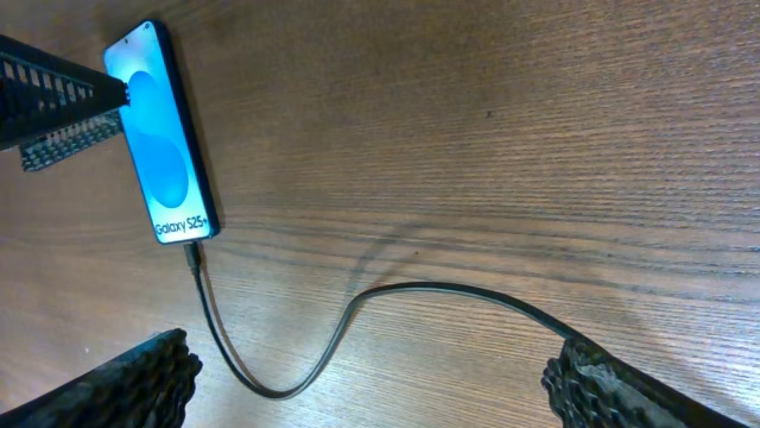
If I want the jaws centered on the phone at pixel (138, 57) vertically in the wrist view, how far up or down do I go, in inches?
up by 2.3 inches

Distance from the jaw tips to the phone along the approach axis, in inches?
9.1 inches

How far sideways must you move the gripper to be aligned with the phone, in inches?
left by 7.0 inches

